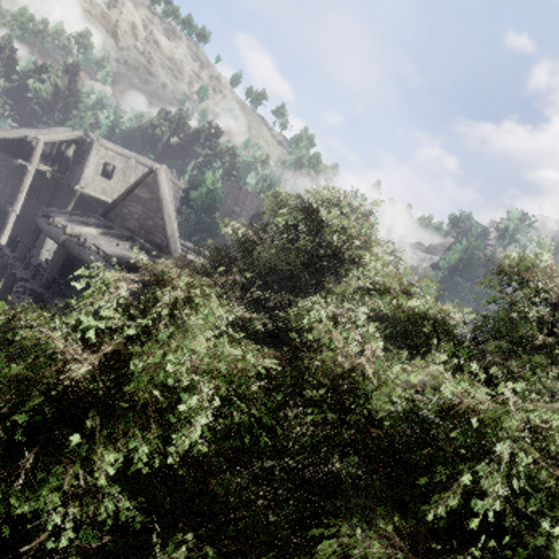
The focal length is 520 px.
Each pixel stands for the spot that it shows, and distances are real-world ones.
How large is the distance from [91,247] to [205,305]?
14.2 meters

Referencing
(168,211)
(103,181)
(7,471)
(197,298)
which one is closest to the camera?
(7,471)

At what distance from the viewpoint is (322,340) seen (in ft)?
17.1

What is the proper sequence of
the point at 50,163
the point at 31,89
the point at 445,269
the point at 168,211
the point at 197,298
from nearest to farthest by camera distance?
the point at 197,298 < the point at 168,211 < the point at 50,163 < the point at 445,269 < the point at 31,89

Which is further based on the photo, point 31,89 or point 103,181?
point 31,89

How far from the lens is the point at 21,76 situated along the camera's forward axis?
6858cm

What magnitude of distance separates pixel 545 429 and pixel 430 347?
237 cm

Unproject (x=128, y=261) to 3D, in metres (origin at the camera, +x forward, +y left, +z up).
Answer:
(17.61, 5.07, 0.54)

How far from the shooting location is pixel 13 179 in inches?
1299

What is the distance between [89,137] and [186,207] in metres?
7.92

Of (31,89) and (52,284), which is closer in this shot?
(52,284)

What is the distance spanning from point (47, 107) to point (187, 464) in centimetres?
7301

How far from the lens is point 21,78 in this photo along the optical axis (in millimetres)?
68558

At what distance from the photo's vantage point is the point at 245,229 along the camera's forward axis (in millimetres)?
12262

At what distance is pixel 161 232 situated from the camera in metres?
20.0

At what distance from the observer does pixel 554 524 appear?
3.61m

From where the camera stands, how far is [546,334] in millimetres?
6258

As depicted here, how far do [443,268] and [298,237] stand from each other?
31212 mm

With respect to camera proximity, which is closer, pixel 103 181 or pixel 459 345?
pixel 459 345

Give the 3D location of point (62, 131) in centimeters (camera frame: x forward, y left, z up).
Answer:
(3375, 1361, 917)

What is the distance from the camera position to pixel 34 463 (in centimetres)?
350

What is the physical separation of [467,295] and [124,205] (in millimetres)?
29285

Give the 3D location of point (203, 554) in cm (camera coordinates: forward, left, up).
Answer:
(374, 57, -208)
